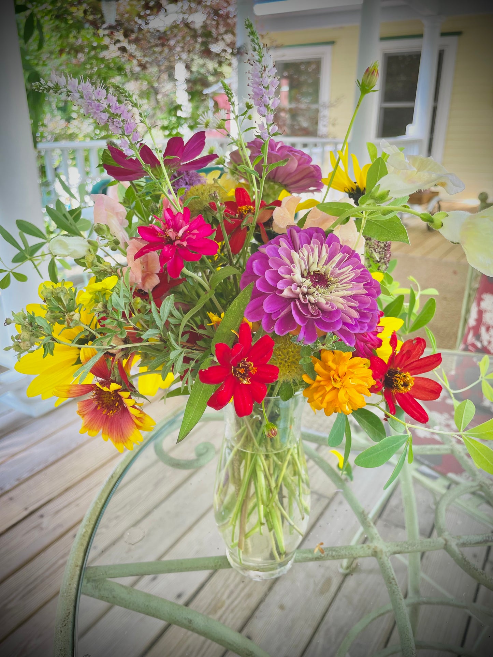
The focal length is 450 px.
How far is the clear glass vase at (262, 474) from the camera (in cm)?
56.8
